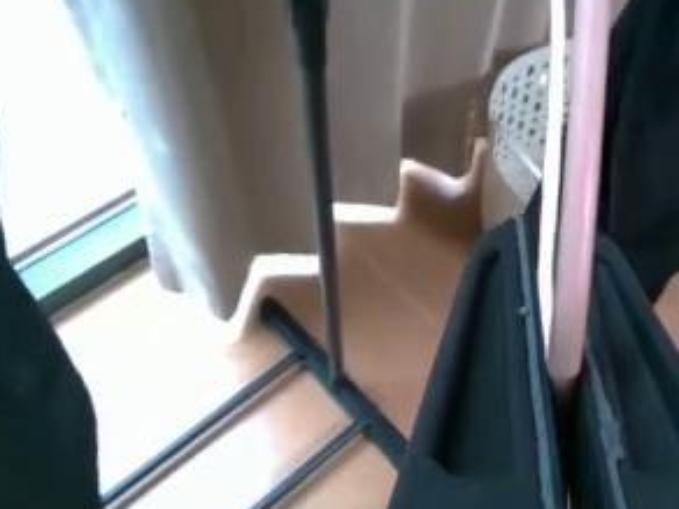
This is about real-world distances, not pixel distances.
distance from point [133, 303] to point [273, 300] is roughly 0.24 meters
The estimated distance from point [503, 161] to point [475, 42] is 0.20 meters.
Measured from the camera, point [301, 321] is 1.36 meters away.
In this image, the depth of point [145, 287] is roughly 1.43 meters.
